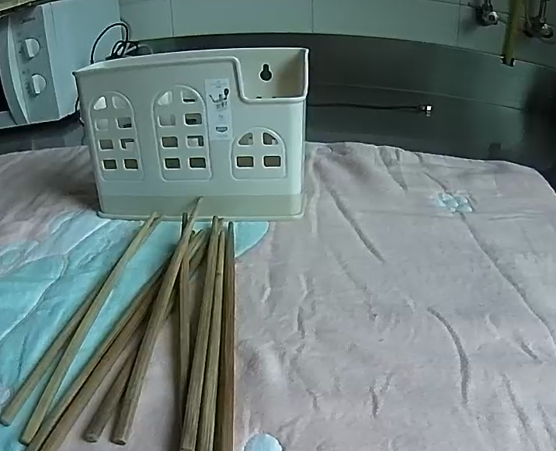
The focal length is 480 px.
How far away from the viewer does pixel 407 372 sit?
9.95 inches

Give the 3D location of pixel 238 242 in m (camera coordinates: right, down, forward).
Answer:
(-0.032, 0.013, 0.383)

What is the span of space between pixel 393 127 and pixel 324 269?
0.48 m

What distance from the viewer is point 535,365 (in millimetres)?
256

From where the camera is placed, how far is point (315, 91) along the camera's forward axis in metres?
1.00

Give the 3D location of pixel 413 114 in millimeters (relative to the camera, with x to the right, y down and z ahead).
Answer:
(248, -216, 857)

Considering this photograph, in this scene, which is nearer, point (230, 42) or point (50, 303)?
point (50, 303)

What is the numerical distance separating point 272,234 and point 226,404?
185 millimetres

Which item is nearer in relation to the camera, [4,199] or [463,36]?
[4,199]

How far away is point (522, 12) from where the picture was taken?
3.032 feet

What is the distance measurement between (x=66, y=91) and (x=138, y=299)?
0.70 metres

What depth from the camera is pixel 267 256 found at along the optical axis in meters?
0.36

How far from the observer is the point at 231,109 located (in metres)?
0.38

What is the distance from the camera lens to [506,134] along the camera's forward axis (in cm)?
79.2

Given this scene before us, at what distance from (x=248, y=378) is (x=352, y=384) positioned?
2.25 inches

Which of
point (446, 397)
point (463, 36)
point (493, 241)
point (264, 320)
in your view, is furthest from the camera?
point (463, 36)

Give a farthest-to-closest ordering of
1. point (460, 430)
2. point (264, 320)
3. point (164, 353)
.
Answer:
point (264, 320) → point (164, 353) → point (460, 430)

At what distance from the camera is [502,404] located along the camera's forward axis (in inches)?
9.04

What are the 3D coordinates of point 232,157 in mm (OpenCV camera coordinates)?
(-37, -57, 395)

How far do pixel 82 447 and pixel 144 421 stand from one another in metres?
0.04

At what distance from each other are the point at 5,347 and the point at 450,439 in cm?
28.0

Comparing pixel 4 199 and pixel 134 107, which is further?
pixel 4 199

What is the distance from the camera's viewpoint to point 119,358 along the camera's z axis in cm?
26.6
